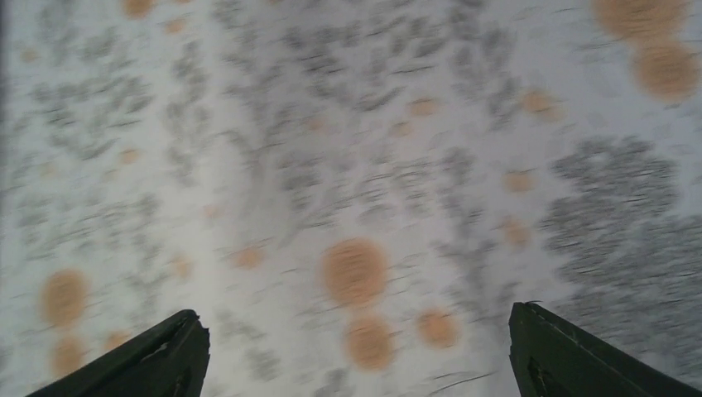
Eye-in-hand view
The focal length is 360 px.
The point at (138, 55) has a depth from the camera of 10 inches.
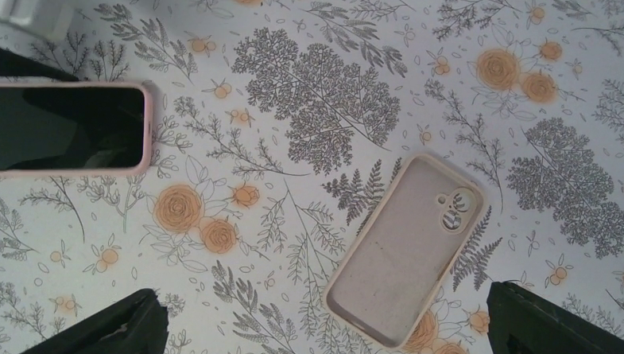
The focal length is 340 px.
The point at (246, 26) has a depth from the camera of 12 inches.
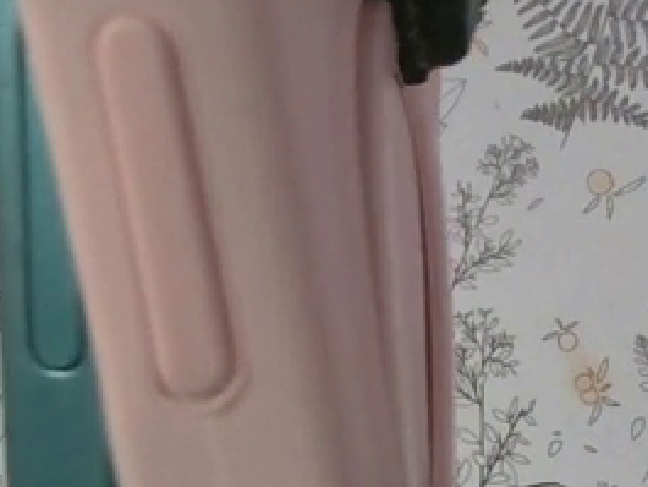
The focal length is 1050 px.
The point at (612, 28) has a depth from the camera of 13 inches.
